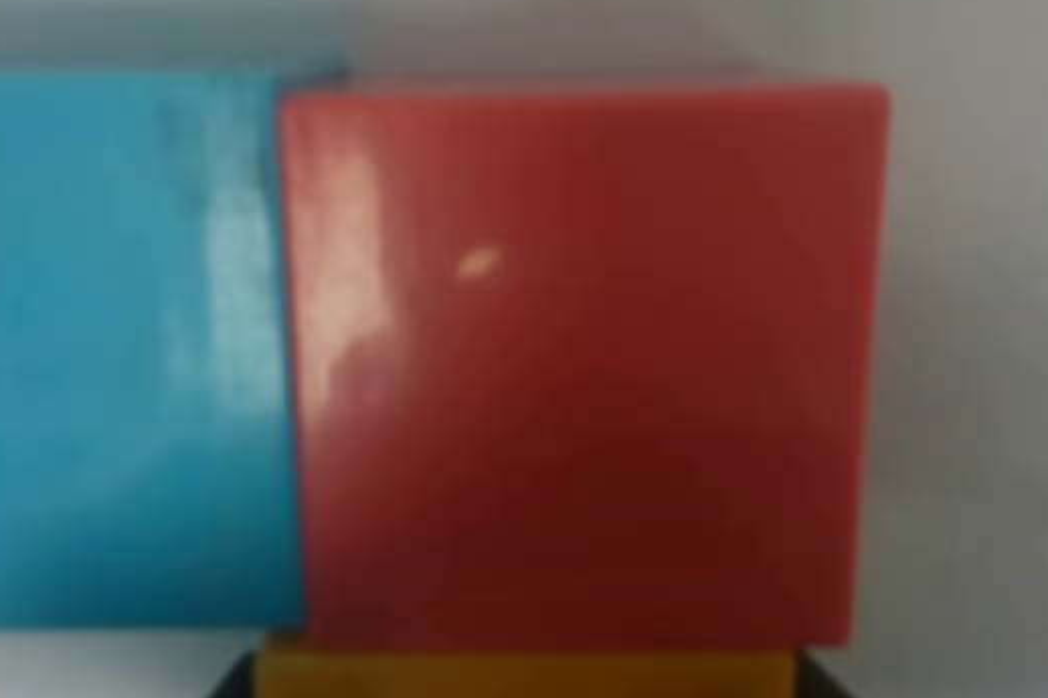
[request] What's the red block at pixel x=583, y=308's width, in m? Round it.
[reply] Around 0.05 metres across.
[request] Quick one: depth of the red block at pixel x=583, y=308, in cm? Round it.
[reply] Approximately 10 centimetres.
